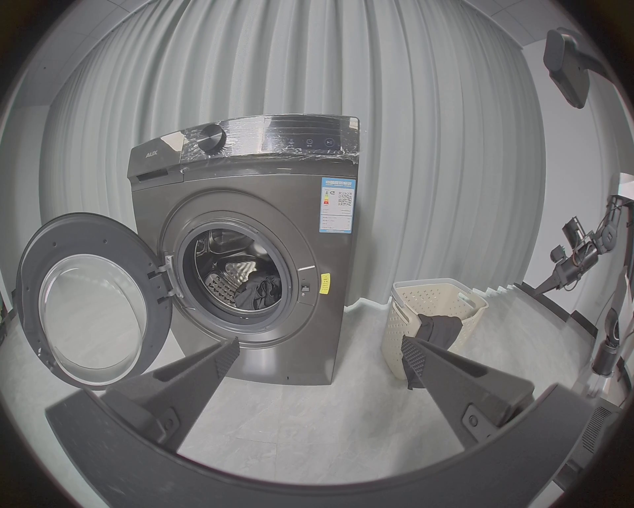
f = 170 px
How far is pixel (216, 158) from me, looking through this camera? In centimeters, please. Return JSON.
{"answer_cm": 28.9}
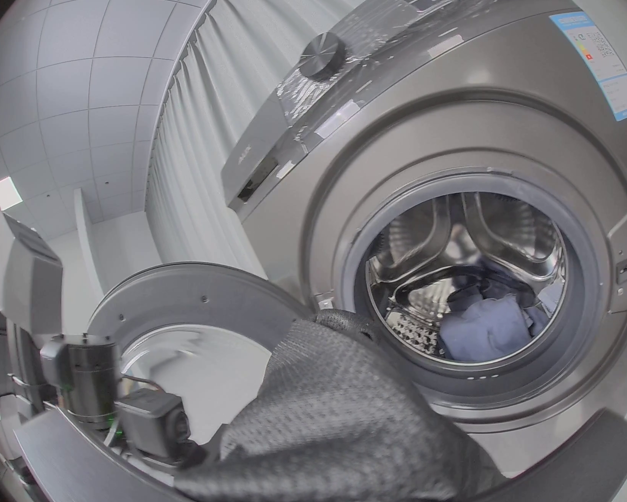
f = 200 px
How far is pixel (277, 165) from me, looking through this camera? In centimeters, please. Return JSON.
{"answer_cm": 25.9}
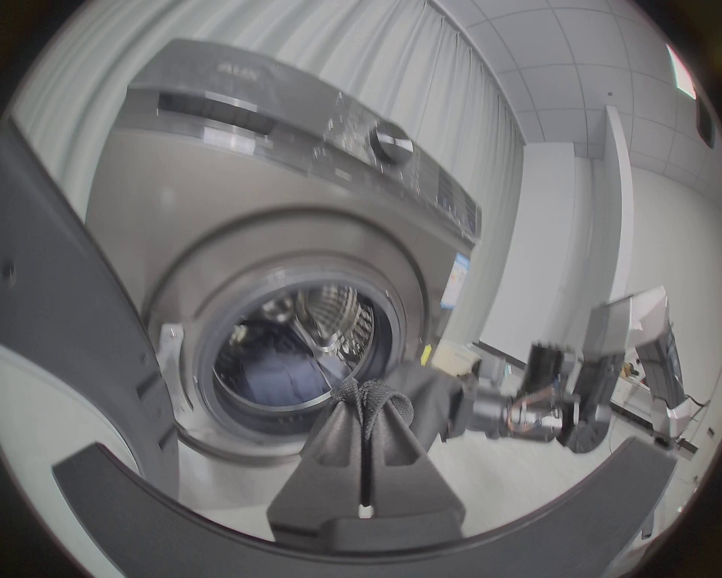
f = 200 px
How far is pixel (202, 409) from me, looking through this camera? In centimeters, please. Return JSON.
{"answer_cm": 18.5}
